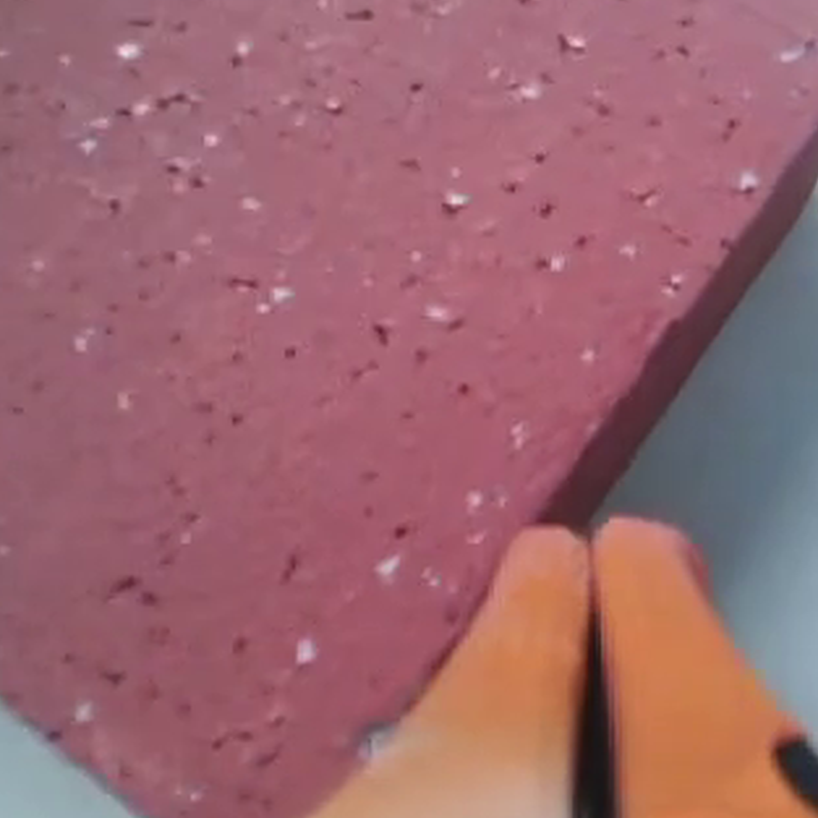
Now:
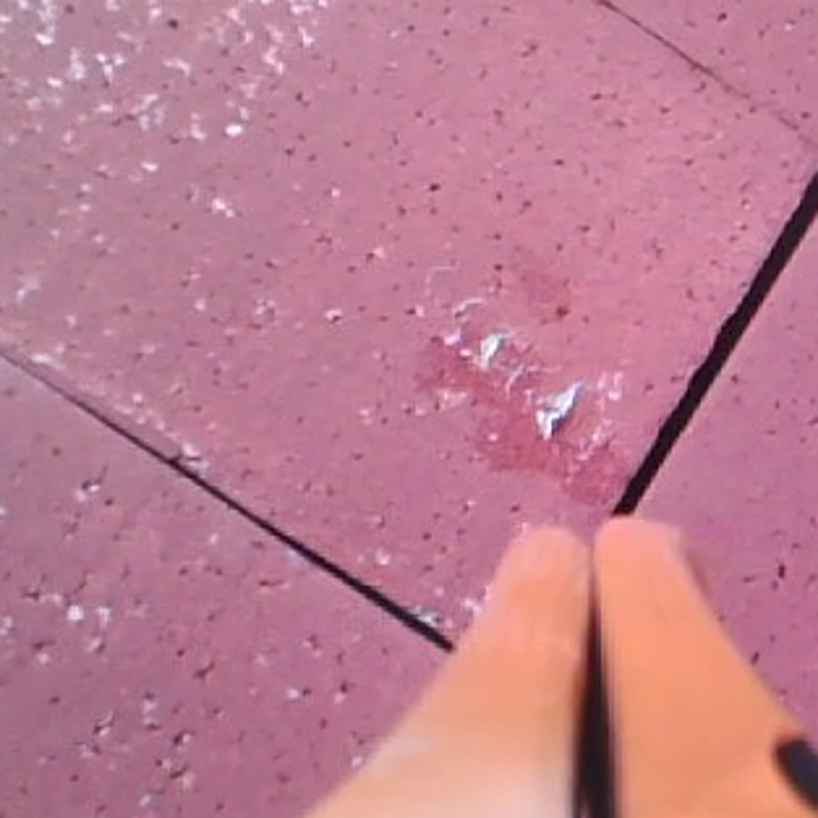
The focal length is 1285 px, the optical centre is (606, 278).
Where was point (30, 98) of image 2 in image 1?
out of view
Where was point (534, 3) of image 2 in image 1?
out of view
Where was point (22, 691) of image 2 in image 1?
out of view
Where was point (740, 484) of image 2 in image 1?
out of view
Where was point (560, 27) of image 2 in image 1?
out of view
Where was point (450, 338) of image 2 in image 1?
out of view
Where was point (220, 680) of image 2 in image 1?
out of view
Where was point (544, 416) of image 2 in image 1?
out of view
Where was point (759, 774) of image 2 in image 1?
on the gripper
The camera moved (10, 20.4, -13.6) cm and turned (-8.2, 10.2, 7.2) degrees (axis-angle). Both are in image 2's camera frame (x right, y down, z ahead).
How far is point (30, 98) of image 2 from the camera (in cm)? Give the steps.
Match in image 1: out of view, so can't triangulate
Depth ≈ 24.1 cm
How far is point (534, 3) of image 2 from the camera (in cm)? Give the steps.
Match in image 1: out of view, so can't triangulate
Depth ≈ 26.1 cm
